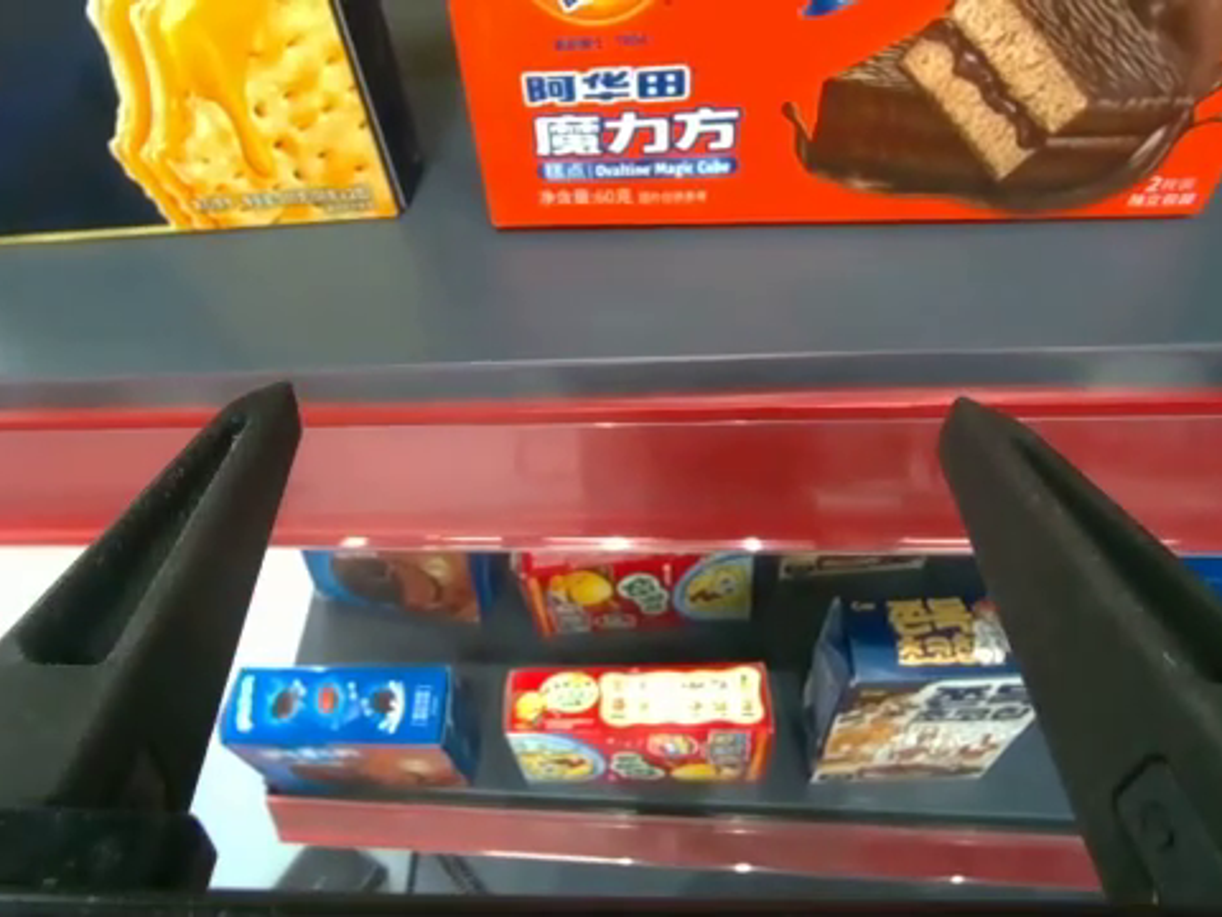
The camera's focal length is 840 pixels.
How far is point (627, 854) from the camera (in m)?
0.521
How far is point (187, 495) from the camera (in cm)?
10.2
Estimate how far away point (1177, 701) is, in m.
0.078
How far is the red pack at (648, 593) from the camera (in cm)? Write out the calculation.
Physical span ≈ 14.7 cm
Opposite edges: (525, 593), (749, 593)
Apparent span = 749 - 525 = 224 px
Depth = focal length × physical span / apparent span = 840 × 14.7 / 224 = 55.1 cm
